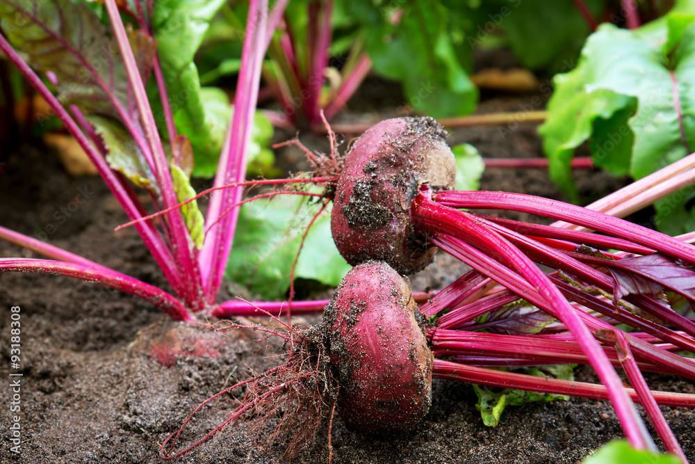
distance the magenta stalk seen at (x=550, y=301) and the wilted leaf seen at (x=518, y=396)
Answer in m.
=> 0.063 meters
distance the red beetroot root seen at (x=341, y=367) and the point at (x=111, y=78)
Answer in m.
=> 0.198 meters
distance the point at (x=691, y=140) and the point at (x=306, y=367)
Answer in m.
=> 0.210 meters
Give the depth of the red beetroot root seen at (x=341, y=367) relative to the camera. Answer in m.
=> 0.251 meters
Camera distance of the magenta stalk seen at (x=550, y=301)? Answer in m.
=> 0.222 meters
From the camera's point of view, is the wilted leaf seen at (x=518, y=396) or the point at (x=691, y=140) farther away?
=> The point at (x=691, y=140)
